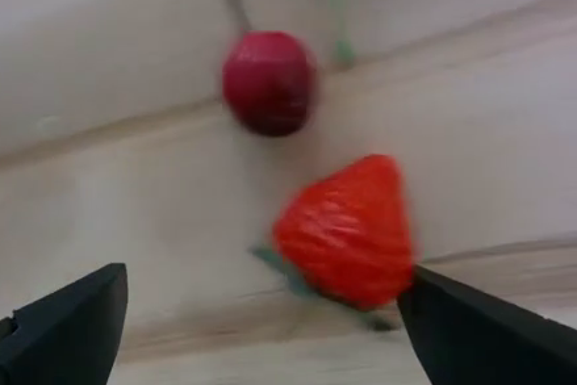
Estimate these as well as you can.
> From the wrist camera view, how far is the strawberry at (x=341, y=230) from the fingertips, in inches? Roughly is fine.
1 inch
